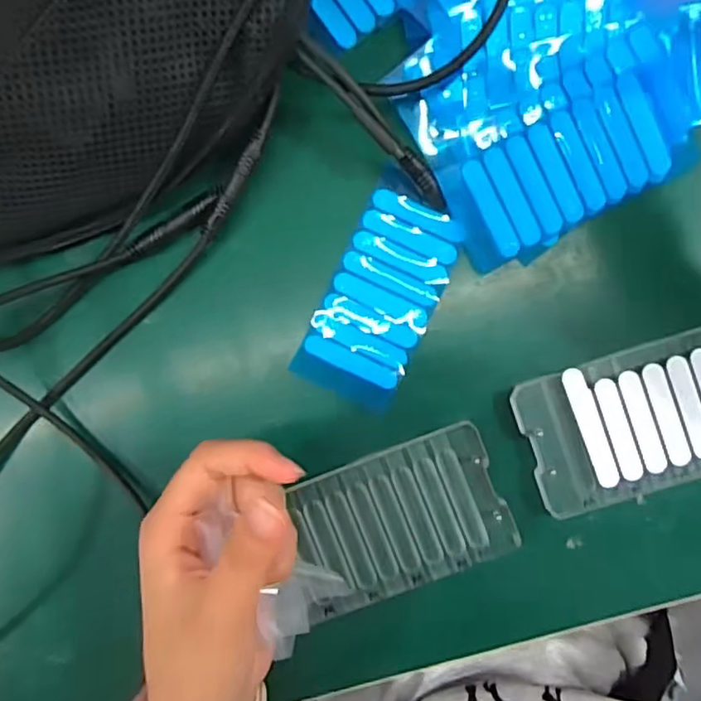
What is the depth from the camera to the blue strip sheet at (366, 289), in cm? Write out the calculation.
Edges: (402, 174), (301, 377)
Physical span across the view ≈ 11.8 cm
Apparent span = √((402 − 301)² + (377 − 174)²) = 227 px
Focal length ≈ 600 px
Distance = focal length × physical span / apparent span = 600 × 11.8 / 227 = 31.2 cm
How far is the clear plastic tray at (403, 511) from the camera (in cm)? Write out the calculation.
Edges: (299, 555), (493, 484)
Physical span across the view ≈ 10.5 cm
Apparent span = √((493 − 299)² + (555 − 484)²) = 207 px
Distance = focal length × physical span / apparent span = 600 × 10.5 / 207 = 30.4 cm
